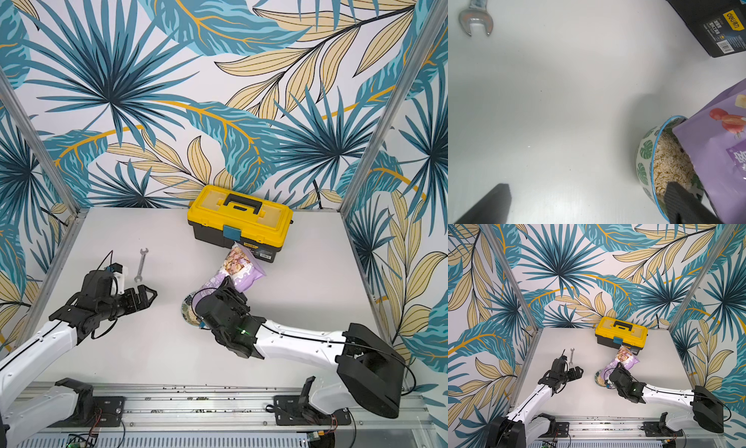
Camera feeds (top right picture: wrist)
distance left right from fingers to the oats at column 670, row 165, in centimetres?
right: 11.3 centimetres
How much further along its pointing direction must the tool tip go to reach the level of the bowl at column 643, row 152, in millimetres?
approximately 93 millimetres
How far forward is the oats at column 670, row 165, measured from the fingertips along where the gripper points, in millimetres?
approximately 101 millimetres
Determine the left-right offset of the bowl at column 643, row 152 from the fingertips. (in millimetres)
right: 70 millimetres
